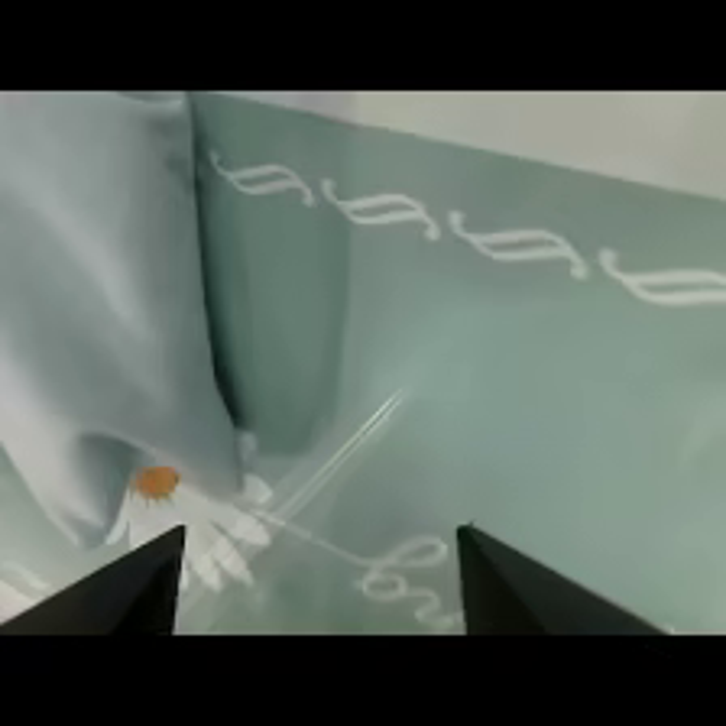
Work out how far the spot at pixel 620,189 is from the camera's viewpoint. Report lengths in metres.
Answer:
It's about 0.155 m away.
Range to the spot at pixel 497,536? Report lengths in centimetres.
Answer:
I'd estimate 21.2 cm.
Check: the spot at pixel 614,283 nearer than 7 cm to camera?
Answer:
no
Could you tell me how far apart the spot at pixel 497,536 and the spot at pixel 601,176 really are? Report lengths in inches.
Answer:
Straight line: 4.0 in.
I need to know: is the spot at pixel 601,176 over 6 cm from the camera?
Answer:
yes
